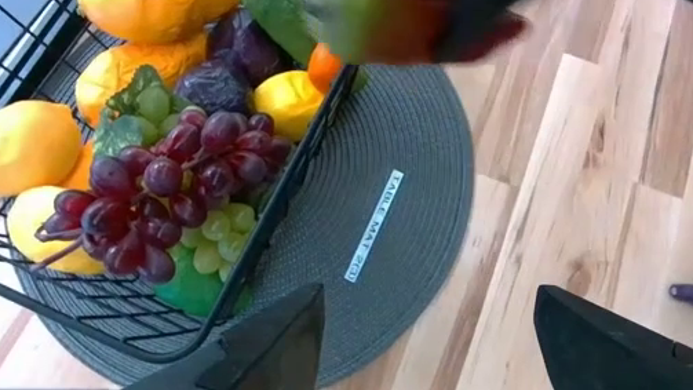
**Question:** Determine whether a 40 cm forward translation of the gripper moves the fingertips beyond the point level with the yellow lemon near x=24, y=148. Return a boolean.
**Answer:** True

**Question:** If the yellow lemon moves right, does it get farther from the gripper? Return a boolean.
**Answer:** False

